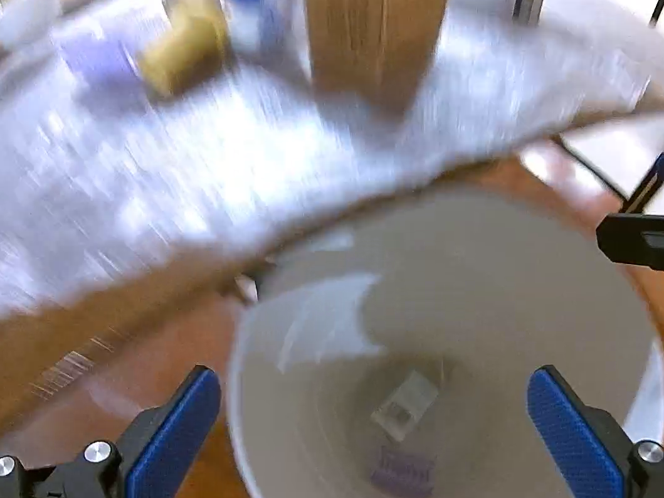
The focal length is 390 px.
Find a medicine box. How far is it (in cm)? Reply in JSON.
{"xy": [404, 404], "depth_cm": 39.6}
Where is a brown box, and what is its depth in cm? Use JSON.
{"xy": [375, 10], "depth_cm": 13.1}
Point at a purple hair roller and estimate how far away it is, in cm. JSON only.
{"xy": [401, 473], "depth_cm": 36.5}
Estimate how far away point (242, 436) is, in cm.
17.9
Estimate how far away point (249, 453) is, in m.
0.18
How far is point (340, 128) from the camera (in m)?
0.14
